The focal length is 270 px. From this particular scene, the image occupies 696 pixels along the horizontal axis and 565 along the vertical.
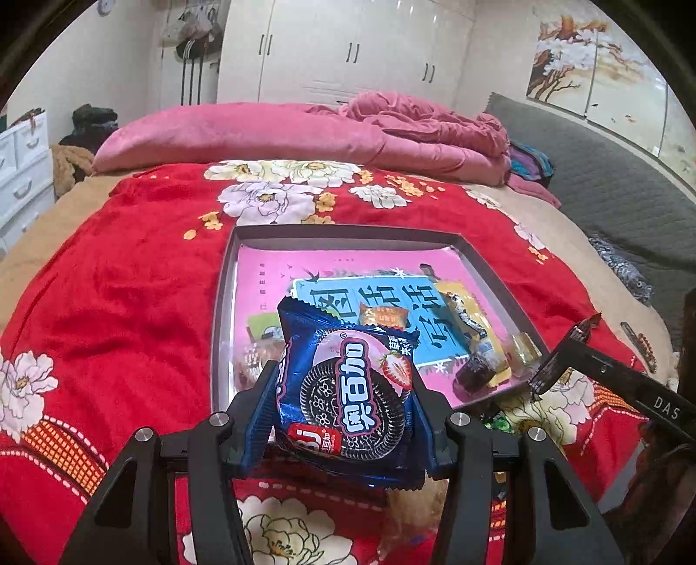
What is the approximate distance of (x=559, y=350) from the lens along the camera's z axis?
14.0 cm

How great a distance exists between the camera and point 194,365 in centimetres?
18.4

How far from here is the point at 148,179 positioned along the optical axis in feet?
1.209

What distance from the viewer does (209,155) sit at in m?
0.486

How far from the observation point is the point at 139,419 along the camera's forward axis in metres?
0.133

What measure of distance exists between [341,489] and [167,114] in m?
0.851

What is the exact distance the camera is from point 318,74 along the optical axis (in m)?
1.834

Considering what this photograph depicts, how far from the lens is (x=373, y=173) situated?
0.514 meters

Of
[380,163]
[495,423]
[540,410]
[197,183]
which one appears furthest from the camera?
[380,163]

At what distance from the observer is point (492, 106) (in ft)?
4.988

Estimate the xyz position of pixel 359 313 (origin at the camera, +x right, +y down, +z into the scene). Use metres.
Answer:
(0.015, 0.015, 0.255)

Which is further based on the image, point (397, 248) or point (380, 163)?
point (380, 163)

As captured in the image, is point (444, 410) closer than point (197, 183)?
Yes

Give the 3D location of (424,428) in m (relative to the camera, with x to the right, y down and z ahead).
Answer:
(0.027, 0.042, 0.077)

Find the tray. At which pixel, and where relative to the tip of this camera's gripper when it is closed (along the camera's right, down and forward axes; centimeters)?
(222, 313), offset (-9.8, -2.2, 7.3)

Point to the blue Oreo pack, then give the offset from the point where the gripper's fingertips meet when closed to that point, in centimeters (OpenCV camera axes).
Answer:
(348, 391), offset (0.2, -0.1, -3.7)

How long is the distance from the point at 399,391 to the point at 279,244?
0.244 metres

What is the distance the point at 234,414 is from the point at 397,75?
296.0 centimetres

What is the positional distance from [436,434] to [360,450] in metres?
0.029
